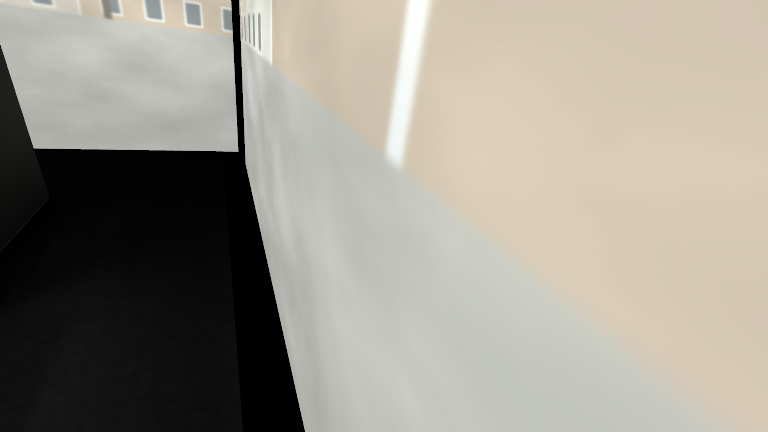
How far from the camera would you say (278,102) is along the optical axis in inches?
65.77

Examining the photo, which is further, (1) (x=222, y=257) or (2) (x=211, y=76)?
(2) (x=211, y=76)

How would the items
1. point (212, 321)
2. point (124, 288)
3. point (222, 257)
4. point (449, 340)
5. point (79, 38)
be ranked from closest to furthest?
point (449, 340), point (212, 321), point (124, 288), point (222, 257), point (79, 38)

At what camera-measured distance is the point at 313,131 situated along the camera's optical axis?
3.526 ft

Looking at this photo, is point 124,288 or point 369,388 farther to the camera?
point 124,288

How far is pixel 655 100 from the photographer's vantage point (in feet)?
0.747

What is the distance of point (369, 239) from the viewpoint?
0.705 m

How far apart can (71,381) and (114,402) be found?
25.0cm

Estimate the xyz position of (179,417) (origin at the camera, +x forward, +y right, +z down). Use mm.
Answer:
(1462, -876, 864)

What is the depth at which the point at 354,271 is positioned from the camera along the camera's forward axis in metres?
0.803

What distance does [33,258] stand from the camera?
2.195 meters

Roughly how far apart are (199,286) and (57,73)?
3.436 m

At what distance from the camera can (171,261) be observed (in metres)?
2.364

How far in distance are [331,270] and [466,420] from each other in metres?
0.612

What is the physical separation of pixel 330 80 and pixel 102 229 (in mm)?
2655

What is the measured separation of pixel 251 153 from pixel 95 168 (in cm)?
162.2

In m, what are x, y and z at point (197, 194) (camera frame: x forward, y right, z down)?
(3.301, -1.804, -0.208)

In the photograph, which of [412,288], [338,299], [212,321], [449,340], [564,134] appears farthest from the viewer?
[212,321]

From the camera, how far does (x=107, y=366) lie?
5.314 ft

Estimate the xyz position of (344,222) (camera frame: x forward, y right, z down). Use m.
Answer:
(0.848, -0.098, 0.016)

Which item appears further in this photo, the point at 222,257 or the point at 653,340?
the point at 222,257

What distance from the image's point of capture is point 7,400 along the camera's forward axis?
1424mm

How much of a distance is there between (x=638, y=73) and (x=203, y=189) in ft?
12.302
